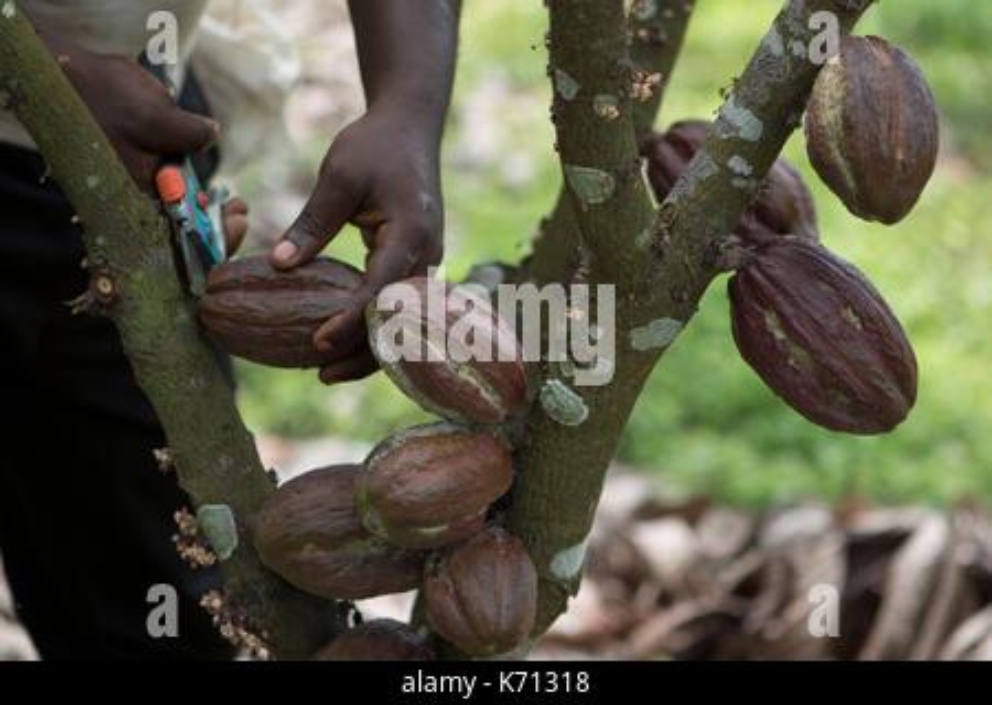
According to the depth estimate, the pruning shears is 1.8 meters from the camera.
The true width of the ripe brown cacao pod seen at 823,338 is 0.1 meters.
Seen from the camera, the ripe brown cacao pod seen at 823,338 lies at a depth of 1.6 meters.
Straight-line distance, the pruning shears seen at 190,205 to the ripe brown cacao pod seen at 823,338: 0.5 meters.
